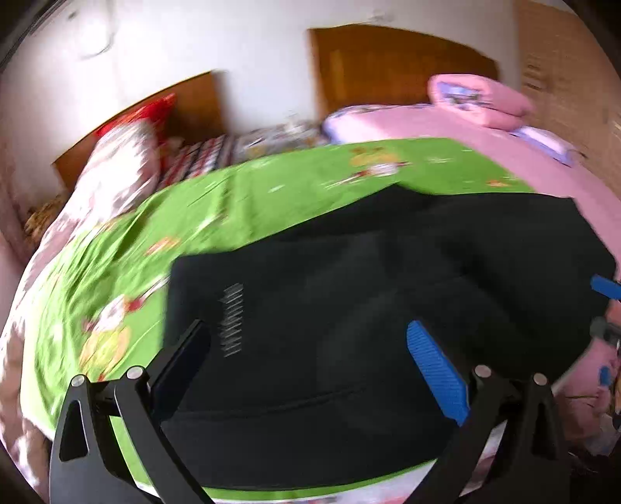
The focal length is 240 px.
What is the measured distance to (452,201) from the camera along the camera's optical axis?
0.888 feet

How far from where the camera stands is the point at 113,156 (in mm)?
850

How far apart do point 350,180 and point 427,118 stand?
1.042 meters

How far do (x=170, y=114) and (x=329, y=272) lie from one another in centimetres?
157.3

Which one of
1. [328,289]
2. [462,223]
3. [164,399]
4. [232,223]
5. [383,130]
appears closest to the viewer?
[164,399]

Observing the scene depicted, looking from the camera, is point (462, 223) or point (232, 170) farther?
point (232, 170)

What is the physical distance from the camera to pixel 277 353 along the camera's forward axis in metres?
0.165

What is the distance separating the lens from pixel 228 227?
31.7 cm

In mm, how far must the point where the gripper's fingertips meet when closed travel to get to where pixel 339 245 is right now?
86

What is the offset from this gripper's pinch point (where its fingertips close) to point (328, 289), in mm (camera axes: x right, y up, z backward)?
(15, 9, -54)

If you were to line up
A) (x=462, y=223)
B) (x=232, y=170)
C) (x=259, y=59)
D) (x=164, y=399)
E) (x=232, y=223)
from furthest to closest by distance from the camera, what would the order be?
(x=259, y=59), (x=232, y=170), (x=232, y=223), (x=462, y=223), (x=164, y=399)

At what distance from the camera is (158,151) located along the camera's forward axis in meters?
0.969

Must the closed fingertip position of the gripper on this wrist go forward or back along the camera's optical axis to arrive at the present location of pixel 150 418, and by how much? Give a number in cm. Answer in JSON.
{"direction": "back", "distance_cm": 8.7}

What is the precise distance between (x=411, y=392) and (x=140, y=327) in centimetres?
27.0

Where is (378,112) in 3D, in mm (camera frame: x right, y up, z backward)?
(368, 773, -1088)

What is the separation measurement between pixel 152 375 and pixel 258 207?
30.6 centimetres

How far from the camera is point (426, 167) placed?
397mm

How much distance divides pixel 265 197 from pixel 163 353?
0.317 metres

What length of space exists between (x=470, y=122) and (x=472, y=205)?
122.9 cm

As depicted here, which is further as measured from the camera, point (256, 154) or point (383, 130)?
point (256, 154)

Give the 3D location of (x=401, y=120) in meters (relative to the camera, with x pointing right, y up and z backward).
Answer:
(0.445, 0.658, -0.969)

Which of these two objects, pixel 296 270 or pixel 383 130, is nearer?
pixel 296 270

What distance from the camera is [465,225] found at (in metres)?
0.245

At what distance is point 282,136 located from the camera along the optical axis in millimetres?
1209

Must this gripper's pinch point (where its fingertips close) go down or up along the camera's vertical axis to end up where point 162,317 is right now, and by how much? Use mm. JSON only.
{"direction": "down", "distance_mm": 32}

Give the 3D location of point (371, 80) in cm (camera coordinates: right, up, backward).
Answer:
(38.8, 110.1, -117.4)

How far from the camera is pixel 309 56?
1.133 metres
